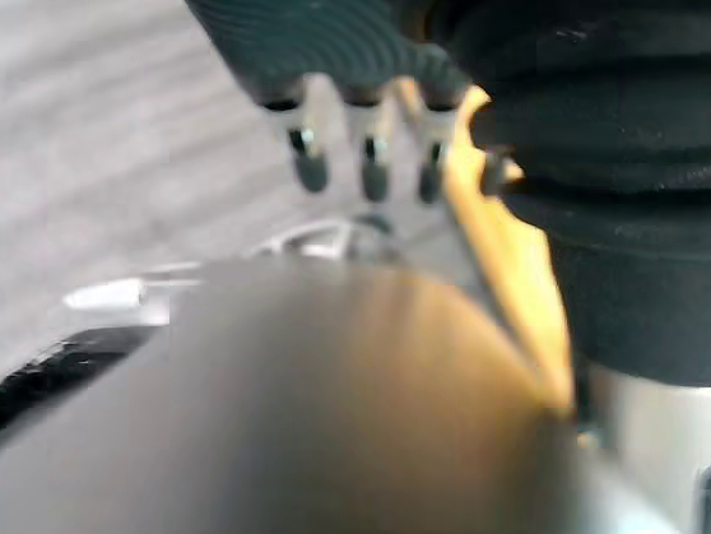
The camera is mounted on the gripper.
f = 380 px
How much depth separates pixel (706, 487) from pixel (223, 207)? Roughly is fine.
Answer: roughly 19 inches
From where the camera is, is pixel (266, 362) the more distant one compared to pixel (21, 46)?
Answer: no
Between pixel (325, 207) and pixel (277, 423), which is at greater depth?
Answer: pixel (325, 207)
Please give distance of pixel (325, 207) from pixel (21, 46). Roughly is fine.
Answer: roughly 18 inches
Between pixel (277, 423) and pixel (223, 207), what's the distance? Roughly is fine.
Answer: roughly 20 inches
